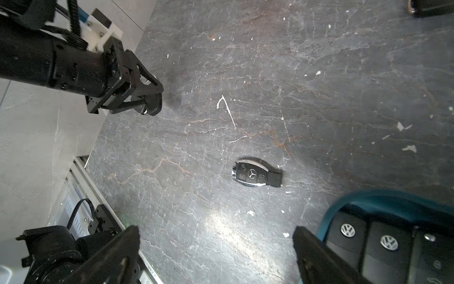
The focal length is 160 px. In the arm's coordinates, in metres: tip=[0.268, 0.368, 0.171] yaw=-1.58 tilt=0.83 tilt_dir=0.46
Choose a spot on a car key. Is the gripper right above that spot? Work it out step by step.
Car key: at (251, 174)
Where the gripper would land: (267, 206)
Gap right in the picture ≈ -0.016 m
Gap up in the picture ≈ 0.043 m
Picture right, in the arm's axes = (cos(yaw), sin(yaw)) = (cos(-1.58), sin(-1.58)) = (-0.009, -1.000)
Picture up, in the arm's axes = (-sin(yaw), cos(yaw)) = (1.000, -0.009)
Move = gap right × picture right + gap up × picture up = -0.016 × (-0.009, -1.000) + 0.043 × (1.000, -0.009) = (0.043, 0.016) m
Target = tip + move = (0.268, 0.368) + (0.043, 0.016) = (0.311, 0.384) m
Distance to move = √(0.043² + 0.016²) = 0.046 m
Lined up (within 0.02 m)? 0.046 ≥ 0.02, so no
